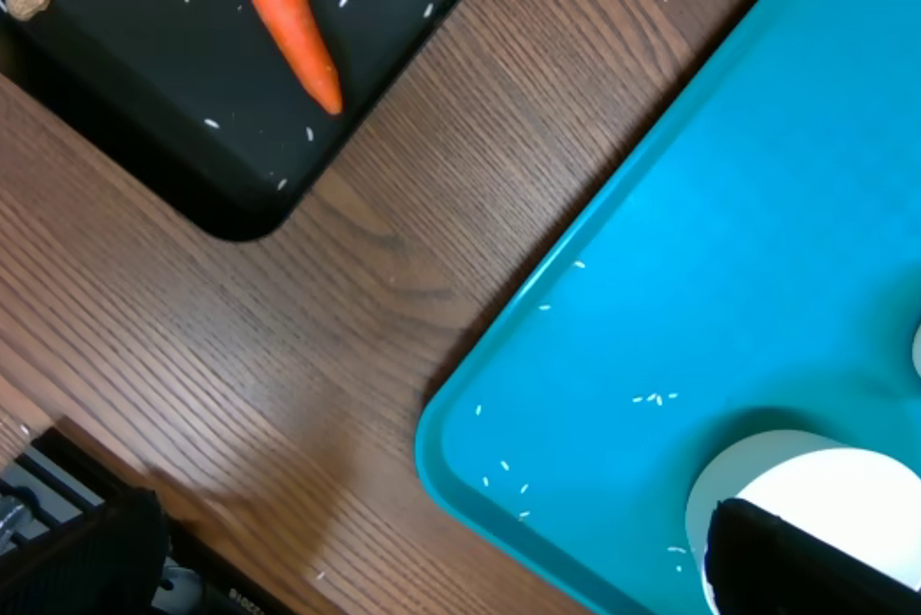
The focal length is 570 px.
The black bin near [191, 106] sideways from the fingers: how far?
11.5 cm left.
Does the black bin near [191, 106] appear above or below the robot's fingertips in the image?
Above.
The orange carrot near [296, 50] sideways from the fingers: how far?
6.0 cm left.
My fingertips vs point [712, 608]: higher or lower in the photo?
Higher.
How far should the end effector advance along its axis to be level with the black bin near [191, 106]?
20.9 cm.
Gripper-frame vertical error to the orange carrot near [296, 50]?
6.8 cm up.
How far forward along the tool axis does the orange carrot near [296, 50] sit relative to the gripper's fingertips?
19.5 cm.
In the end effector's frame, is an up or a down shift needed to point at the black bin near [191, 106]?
Up.
